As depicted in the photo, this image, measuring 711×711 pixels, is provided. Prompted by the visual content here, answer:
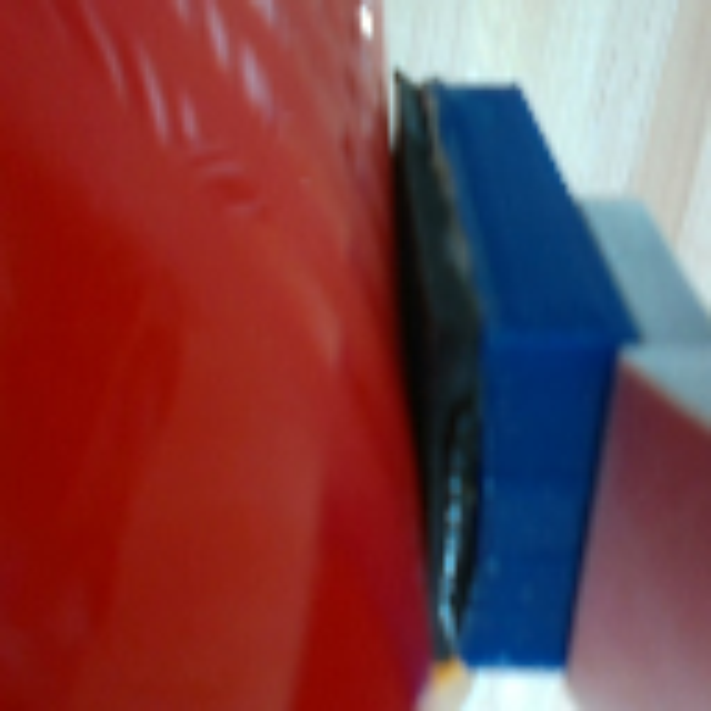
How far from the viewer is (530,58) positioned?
1.151 ft

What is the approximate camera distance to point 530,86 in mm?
356

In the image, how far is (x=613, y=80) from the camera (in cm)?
35.4

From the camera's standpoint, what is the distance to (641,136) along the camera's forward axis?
0.364 metres

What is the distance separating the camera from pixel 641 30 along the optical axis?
0.344 meters

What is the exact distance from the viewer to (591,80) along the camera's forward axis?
0.354m

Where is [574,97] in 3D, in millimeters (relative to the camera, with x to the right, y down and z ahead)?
(113, -99, 358)

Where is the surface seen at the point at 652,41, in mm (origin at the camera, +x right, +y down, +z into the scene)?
(148, -117, 346)

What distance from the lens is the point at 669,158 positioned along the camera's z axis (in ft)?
1.211

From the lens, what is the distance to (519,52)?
1.149ft

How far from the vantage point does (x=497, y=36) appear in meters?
0.347
